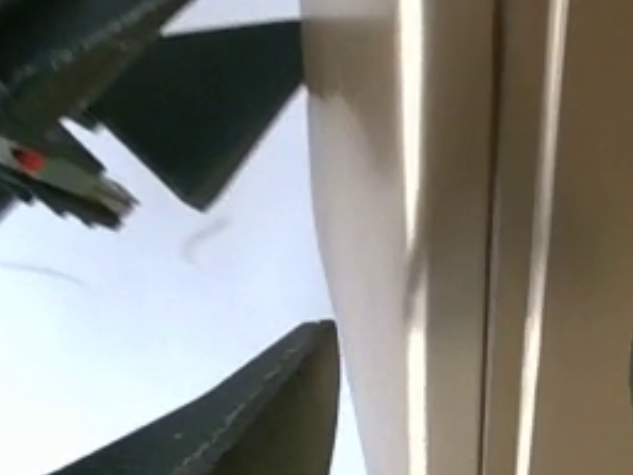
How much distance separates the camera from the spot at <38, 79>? Estimated at 24.3 centimetres.
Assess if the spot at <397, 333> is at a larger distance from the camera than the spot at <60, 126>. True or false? False.
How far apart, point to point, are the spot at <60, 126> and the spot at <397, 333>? Close to 13.5 centimetres.
